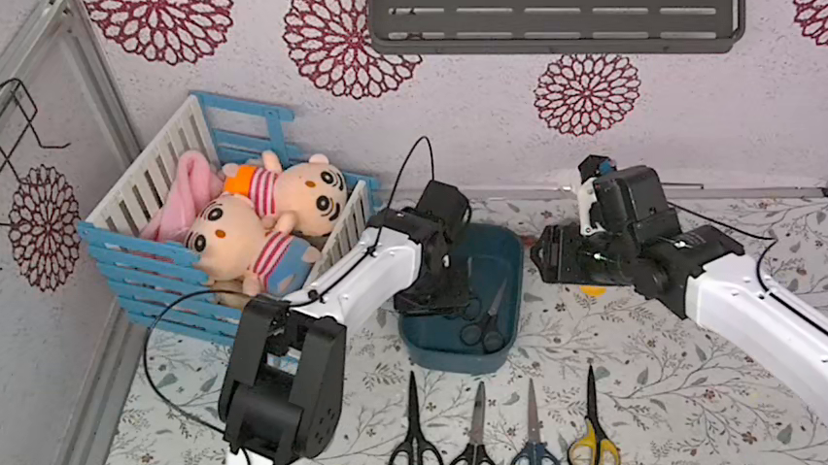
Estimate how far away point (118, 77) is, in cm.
109.7
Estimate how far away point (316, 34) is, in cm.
106.8
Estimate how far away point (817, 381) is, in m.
0.53
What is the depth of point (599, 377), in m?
1.02
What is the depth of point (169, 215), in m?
1.04
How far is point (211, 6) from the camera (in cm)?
102.0
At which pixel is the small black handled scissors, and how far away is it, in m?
(492, 340), 1.048 m
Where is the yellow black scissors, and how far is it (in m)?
(592, 453), 0.935 m
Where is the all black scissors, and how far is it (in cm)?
(415, 460), 93.0 cm
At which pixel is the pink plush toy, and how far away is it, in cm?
(199, 185), 105.9 cm
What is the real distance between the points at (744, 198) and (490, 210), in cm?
44.1
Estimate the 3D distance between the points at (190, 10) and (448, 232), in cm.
50.6
